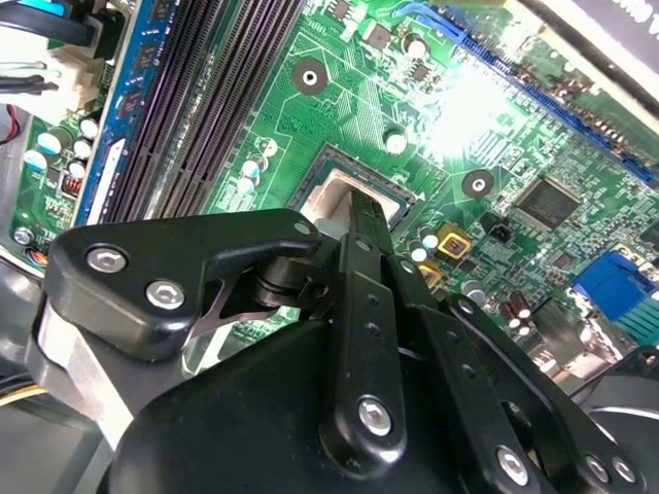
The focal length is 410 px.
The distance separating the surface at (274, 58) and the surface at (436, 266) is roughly 105 mm.
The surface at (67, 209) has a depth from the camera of 169 mm.
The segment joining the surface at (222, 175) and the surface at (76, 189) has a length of 56 mm.
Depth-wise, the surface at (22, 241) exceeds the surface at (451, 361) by 89 mm.
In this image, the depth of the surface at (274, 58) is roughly 135 mm.
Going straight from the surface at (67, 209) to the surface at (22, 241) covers 27 mm.
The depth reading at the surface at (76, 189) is 156 mm.
